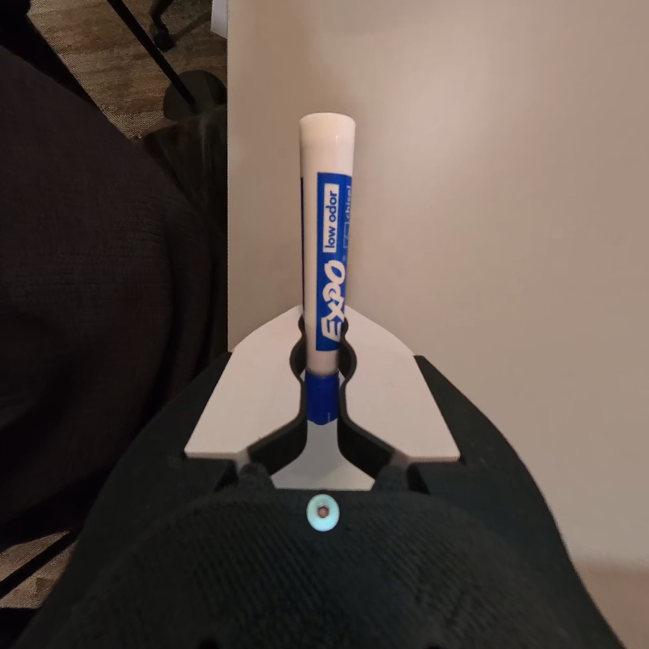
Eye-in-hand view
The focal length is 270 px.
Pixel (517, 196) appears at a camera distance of 19.1 cm.
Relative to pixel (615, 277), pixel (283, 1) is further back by 2.9 cm.
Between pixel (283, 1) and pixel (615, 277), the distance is 31.7 cm.
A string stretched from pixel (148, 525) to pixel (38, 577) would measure 164.0 cm.
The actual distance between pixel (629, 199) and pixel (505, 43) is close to 13.8 cm.
